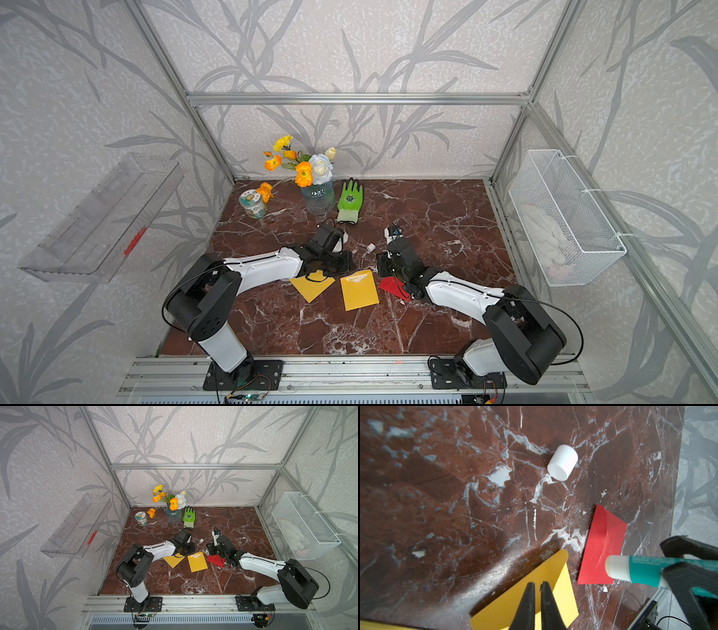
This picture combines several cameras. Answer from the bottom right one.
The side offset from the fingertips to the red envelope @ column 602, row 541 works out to 9.8 centimetres to the right.
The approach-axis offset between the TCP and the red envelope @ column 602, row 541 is 9.4 centimetres.
